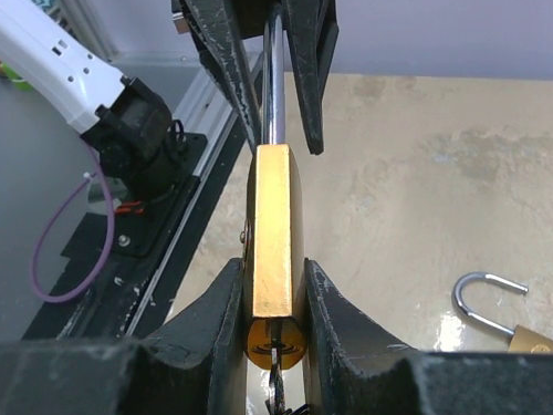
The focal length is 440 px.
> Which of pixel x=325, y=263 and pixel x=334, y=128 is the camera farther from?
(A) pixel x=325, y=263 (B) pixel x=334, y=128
(B) pixel x=334, y=128
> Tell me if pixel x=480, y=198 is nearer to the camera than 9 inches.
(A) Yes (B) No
(B) No
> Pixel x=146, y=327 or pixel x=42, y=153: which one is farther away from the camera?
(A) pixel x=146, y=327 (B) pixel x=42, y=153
(B) pixel x=42, y=153
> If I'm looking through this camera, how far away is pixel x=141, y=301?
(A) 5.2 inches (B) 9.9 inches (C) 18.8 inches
(C) 18.8 inches
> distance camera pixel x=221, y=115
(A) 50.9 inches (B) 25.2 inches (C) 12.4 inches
(B) 25.2 inches
